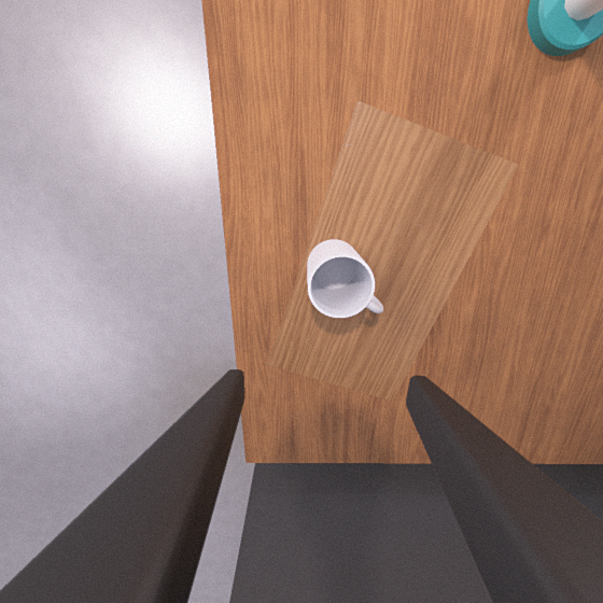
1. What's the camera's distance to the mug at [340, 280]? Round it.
44 cm
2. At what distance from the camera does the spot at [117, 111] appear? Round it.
95 cm
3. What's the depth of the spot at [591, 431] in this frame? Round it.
53 cm
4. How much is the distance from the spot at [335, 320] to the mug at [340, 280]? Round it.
7 cm
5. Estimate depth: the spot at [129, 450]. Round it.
143 cm
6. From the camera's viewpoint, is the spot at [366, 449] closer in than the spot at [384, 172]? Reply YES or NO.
NO
